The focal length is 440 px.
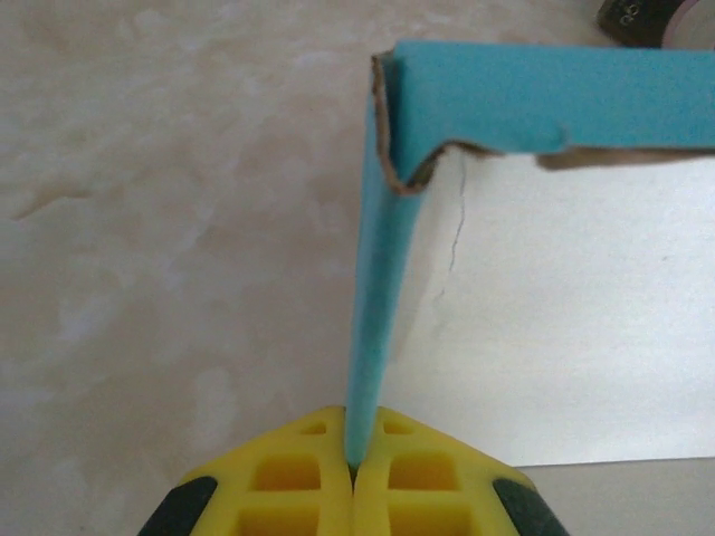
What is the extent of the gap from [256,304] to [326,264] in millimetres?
31

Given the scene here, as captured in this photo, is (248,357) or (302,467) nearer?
(302,467)

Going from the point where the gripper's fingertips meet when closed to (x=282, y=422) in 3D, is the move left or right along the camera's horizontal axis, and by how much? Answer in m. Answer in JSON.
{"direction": "left", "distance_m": 0.023}

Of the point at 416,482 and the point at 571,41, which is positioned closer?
the point at 416,482

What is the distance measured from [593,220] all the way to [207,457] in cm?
13.0

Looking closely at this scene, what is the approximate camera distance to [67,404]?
0.468 feet

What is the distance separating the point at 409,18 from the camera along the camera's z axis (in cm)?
22.6

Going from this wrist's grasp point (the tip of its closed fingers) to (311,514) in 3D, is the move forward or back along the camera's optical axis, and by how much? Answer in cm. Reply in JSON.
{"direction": "back", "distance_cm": 3.6}

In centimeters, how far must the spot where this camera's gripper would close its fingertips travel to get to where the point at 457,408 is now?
2.8

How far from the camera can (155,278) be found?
0.162 meters

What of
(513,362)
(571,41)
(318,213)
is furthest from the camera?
(571,41)

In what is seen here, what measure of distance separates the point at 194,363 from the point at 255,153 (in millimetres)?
90

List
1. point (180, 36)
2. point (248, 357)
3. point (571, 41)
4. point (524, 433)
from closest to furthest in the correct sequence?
point (524, 433)
point (248, 357)
point (180, 36)
point (571, 41)

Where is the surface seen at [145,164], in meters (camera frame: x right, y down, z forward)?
(-0.084, -0.044, 0.180)

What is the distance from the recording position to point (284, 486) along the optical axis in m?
0.073

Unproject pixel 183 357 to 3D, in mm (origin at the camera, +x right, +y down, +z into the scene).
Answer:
(-58, 30, 152)

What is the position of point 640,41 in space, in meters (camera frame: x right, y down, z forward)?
(0.150, -0.118, 0.224)

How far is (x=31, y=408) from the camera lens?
142 mm

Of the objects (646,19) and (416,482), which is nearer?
(416,482)

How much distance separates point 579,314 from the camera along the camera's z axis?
0.271 feet

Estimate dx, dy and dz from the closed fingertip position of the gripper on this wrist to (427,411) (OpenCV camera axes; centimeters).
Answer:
(1.8, 0.0, 1.3)

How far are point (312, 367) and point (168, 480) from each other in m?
0.057

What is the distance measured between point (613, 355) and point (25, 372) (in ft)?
0.573

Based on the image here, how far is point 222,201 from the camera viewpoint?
176mm

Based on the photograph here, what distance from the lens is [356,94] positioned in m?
0.204

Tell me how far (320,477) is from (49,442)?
119 millimetres

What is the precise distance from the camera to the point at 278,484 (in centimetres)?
7.3
